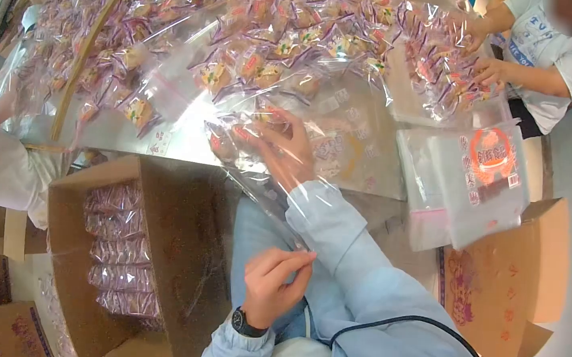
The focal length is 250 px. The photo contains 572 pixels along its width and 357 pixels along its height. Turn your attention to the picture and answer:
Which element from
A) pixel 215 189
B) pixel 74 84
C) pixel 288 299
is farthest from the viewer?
pixel 215 189

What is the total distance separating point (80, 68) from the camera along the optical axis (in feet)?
1.069

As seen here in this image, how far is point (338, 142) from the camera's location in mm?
468

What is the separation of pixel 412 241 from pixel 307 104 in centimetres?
33.4

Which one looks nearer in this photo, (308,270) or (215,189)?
(308,270)

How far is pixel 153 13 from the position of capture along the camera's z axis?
1.472 ft

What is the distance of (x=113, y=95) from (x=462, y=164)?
79.5 centimetres

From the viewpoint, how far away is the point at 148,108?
44.2 cm

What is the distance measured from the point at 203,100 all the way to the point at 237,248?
1.100 feet

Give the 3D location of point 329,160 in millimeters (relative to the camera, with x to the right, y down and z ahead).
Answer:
(82, -34, 458)

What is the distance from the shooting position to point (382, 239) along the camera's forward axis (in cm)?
107.3

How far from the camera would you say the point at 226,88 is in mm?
483

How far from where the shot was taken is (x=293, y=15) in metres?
0.465

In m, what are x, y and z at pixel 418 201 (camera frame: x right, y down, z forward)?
(0.255, 0.038, 0.421)

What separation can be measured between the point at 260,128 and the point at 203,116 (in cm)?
14.6

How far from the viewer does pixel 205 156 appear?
477 mm

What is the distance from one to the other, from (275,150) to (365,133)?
191 millimetres

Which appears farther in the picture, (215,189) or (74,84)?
(215,189)

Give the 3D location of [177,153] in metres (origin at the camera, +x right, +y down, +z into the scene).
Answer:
(-0.220, -0.054, 0.468)

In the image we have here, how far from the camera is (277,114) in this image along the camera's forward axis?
0.410m

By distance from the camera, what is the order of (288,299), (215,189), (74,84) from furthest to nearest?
(215,189) > (74,84) > (288,299)

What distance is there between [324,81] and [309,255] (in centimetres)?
35.8
